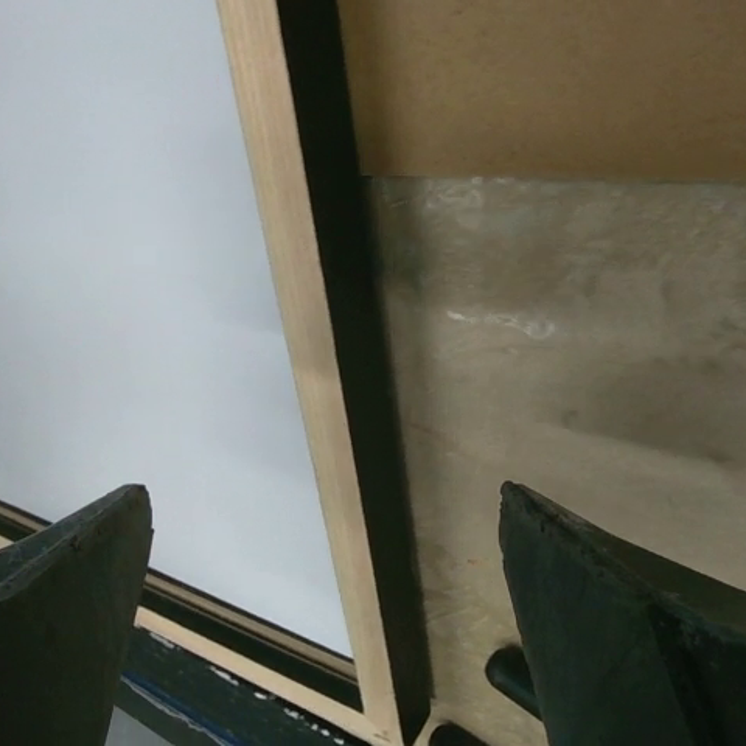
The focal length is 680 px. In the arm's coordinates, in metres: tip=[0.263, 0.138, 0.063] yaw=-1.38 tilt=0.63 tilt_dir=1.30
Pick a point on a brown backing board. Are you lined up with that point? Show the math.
Brown backing board: at (650, 89)
Spot straight below the gripper: (424, 399)
Error right in the image: about 0.040 m
Error up in the image: about 0.082 m
Image right, in the arm's axes = (cos(yaw), sin(yaw)) = (cos(-1.38), sin(-1.38)) = (0.190, -0.982)
Image up, in the arm's axes = (-sin(yaw), cos(yaw)) = (0.982, 0.190)
Move = error right * image right + error up * image up = 0.040 * (0.190, -0.982) + 0.082 * (0.982, 0.190) = (0.088, -0.024) m
Goal = tip + move = (0.263, 0.138) + (0.088, -0.024) = (0.351, 0.114) m
Distance to move = sqrt(0.088^2 + (-0.024)^2) = 0.091 m
Lined up (within 0.02 m)? 0.091 >= 0.02, so no
